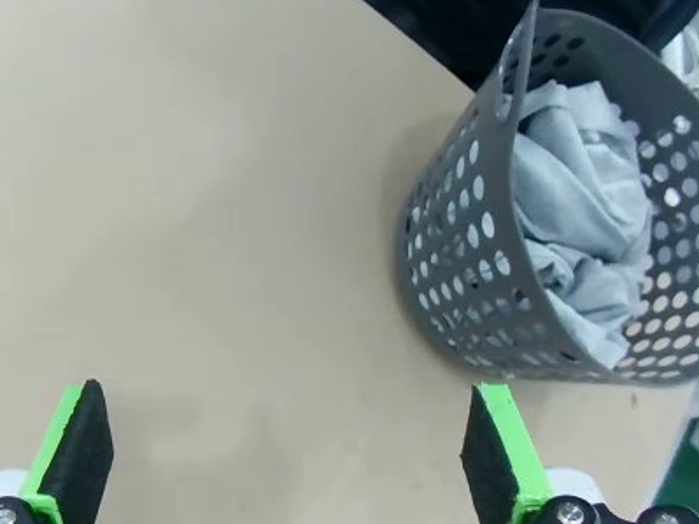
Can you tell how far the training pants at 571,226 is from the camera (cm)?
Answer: 44.4 cm
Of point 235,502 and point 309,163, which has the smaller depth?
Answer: point 235,502
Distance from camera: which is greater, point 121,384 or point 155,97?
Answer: point 155,97
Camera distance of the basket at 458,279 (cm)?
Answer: 40.3 cm
